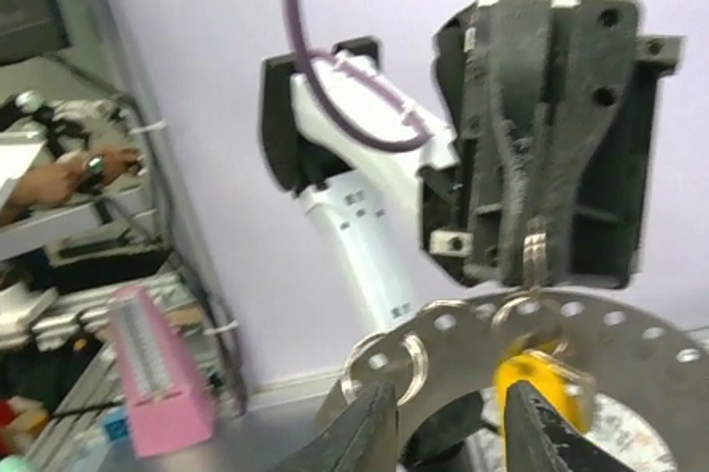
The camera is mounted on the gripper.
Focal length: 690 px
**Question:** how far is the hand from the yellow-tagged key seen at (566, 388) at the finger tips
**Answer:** It's 4.4cm.

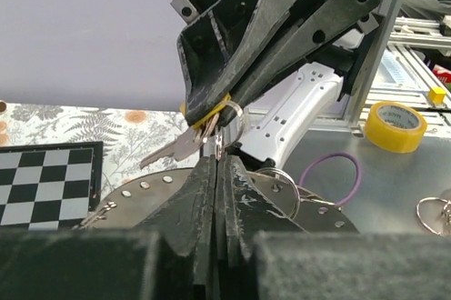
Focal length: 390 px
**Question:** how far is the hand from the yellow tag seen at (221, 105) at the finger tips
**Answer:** It's 2.7cm.

